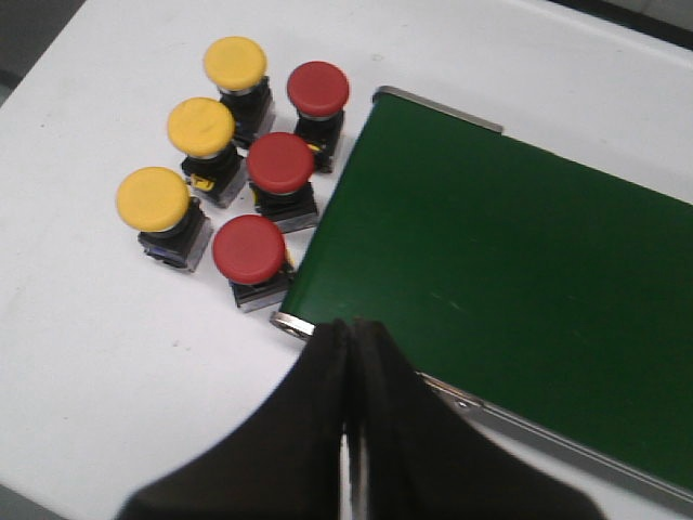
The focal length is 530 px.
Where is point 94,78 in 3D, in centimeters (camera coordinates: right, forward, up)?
(-18.9, 40.0, 11.7)

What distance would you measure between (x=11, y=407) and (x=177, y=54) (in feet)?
0.88

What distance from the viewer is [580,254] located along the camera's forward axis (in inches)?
11.48

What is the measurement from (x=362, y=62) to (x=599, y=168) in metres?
0.19

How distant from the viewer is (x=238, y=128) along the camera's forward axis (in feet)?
1.18

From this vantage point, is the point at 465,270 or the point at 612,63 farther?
the point at 612,63

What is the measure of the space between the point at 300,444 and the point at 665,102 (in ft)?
1.47

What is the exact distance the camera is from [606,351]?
0.27m

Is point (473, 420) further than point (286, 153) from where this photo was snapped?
Yes

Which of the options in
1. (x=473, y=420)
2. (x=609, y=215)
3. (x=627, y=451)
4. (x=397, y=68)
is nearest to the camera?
(x=627, y=451)

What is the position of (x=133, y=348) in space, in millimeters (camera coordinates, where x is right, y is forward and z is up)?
(-132, 330, -69)

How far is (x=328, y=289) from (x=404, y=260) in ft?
0.14

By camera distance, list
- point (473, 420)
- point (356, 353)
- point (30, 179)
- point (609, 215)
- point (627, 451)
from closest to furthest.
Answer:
1. point (356, 353)
2. point (627, 451)
3. point (609, 215)
4. point (473, 420)
5. point (30, 179)

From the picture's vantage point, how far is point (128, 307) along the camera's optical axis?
1.112 ft

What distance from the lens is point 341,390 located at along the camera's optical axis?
0.10 m

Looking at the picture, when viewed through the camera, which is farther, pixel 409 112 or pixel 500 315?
pixel 409 112

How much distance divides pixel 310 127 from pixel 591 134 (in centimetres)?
21.7

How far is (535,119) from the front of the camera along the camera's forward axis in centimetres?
40.4

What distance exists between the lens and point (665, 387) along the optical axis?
267 mm

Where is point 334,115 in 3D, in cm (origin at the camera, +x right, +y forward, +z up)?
(-0.8, 31.8, 7.2)

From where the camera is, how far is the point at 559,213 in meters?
0.30

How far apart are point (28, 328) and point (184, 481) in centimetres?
32.5

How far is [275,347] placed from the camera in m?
0.33
